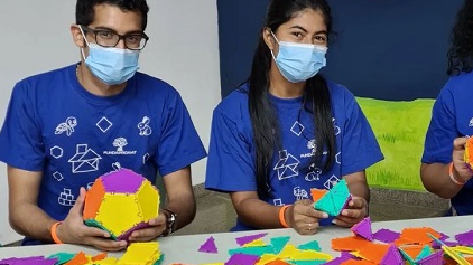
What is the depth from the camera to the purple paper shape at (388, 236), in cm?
163.8
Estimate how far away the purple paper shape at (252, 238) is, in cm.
163.9
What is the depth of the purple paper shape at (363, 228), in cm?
161.2
